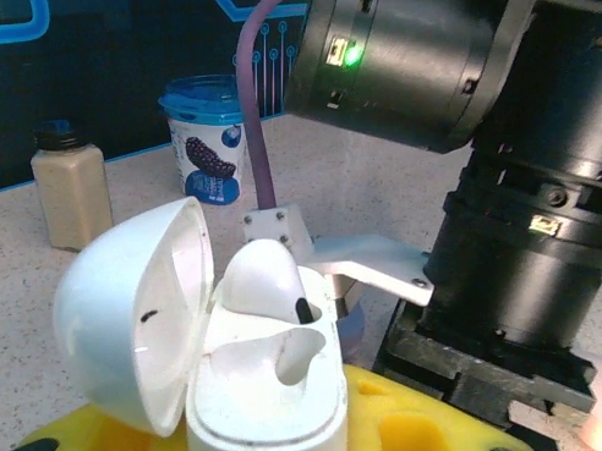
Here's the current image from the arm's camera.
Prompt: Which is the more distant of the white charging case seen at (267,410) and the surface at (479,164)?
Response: The surface at (479,164) is deeper.

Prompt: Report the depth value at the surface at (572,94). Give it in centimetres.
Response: The surface at (572,94) sits about 14.5 centimetres away.

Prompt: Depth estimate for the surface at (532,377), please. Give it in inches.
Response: 5.7 inches from the camera.

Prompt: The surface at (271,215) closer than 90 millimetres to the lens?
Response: no

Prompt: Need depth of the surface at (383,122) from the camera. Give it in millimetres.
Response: Looks like 149 millimetres.

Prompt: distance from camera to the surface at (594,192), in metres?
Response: Close to 0.153 metres.

